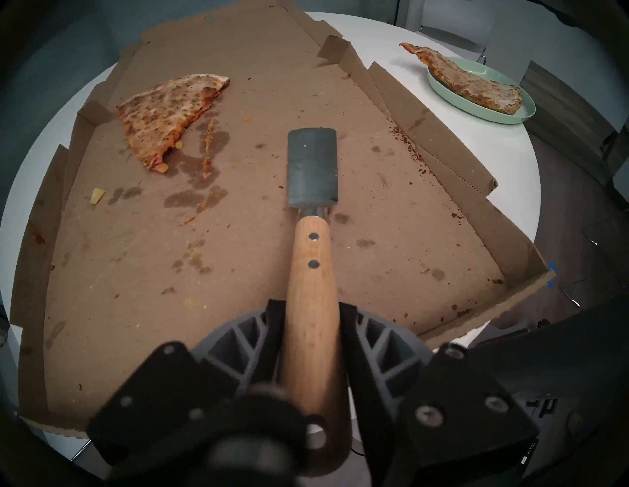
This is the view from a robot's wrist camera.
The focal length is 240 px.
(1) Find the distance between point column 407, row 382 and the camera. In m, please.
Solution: Maybe 0.071 m.
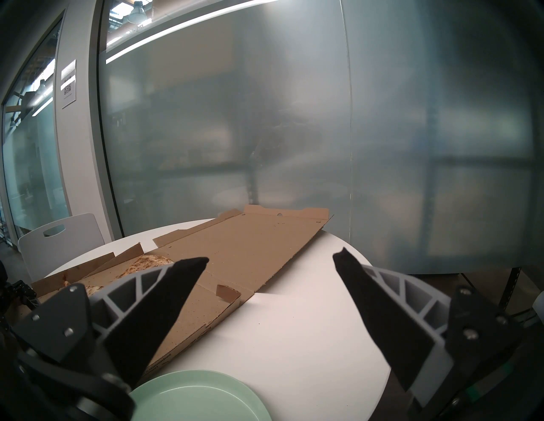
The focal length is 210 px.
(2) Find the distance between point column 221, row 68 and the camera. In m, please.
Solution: Maybe 0.832 m.
